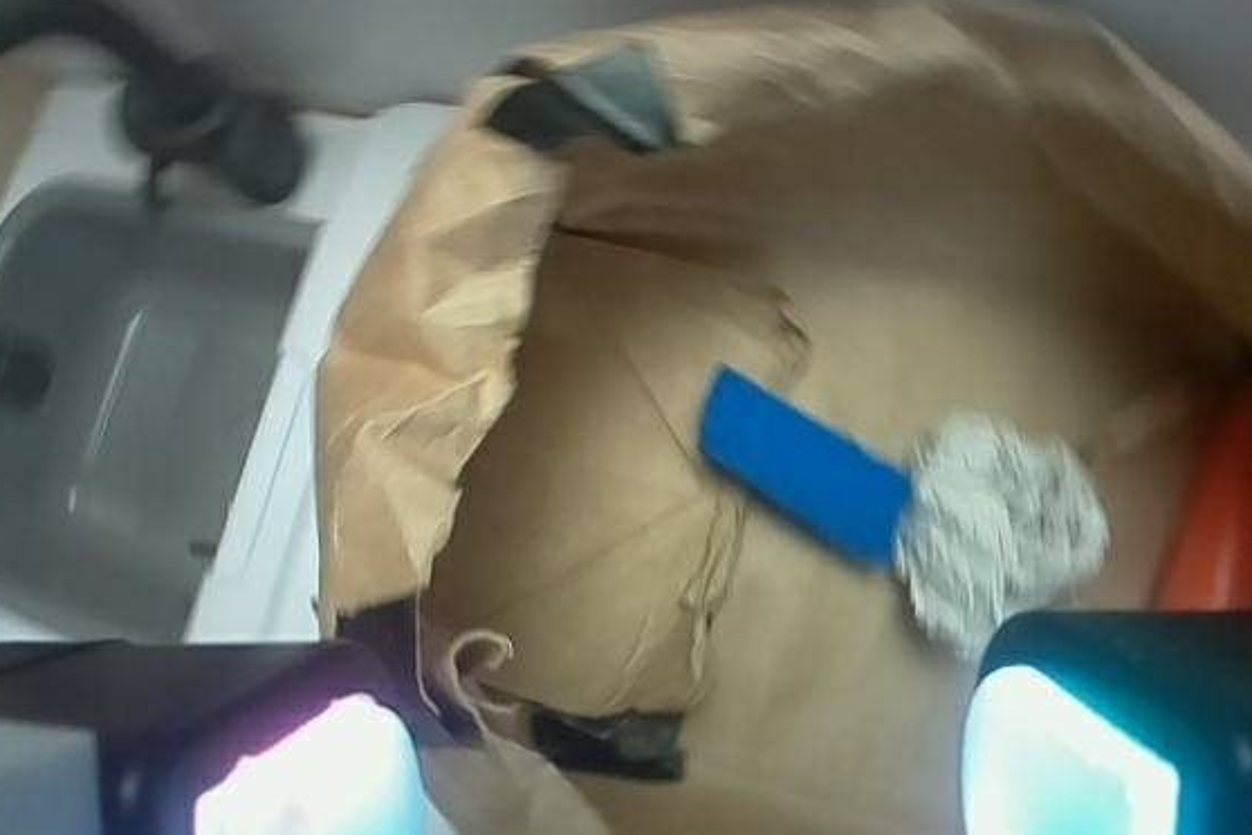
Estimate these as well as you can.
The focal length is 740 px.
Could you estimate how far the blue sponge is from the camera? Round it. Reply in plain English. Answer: About 22 cm from the camera.
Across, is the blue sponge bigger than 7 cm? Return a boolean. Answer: False
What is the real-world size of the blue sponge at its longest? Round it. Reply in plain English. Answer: I'd put the blue sponge at 7 cm.
